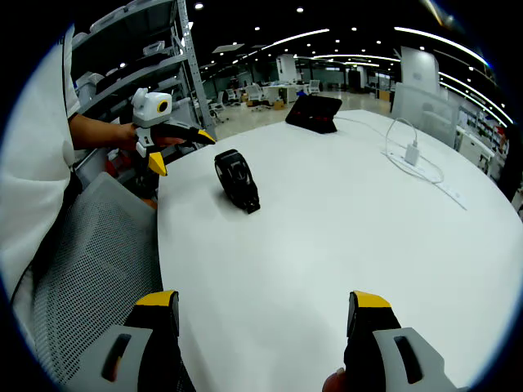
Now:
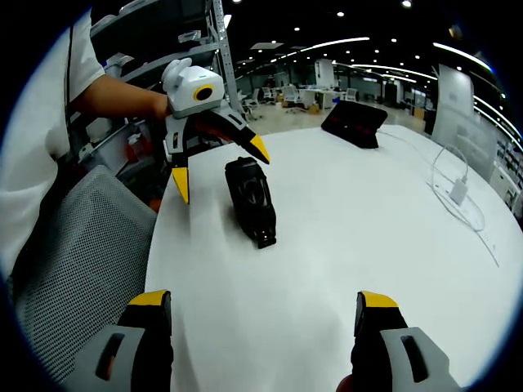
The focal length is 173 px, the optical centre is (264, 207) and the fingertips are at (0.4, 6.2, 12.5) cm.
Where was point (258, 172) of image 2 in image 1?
[240, 158]
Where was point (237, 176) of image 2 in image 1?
[225, 163]
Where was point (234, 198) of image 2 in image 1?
[223, 181]
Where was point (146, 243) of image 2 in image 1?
[151, 235]
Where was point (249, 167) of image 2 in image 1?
[233, 155]
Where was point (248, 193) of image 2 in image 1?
[236, 172]
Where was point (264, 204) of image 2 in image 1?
[247, 181]
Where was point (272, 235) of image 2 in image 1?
[256, 201]
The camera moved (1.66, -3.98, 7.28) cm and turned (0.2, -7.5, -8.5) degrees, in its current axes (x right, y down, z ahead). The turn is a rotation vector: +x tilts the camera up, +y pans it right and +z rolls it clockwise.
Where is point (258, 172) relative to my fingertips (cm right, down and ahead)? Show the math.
In image 1: (240, 158)
Lens distortion: too large to triangulate
Depth by eye ≈ 21.3 cm
Right of the camera = (x - centre x) × depth / focal length = (258 - 264) × 21.3 / 173 = -0.7 cm
Down from the camera = (y - centre y) × depth / focal length = (172 - 207) × 21.3 / 173 = -4.3 cm
Offset = (right, down, depth) - fingertips = (-0.7, -4.3, 21.3) - (0.4, 6.2, 12.5) = (-1.1, -10.5, 8.8) cm
Is that point where the fingertips would close? no
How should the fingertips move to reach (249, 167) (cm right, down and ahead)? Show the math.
In image 1: (233, 155)
Lens distortion: too large to triangulate
Depth by eye ≈ 21.2 cm
Right of the camera ≈ -1.8 cm
Down from the camera ≈ -5.1 cm
Offset = (right, down, depth) - fingertips = (-1.8, -5.1, 21.2) - (0.4, 6.2, 12.5) = (-2.2, -11.3, 8.7) cm
Is that point where the fingertips would close? no
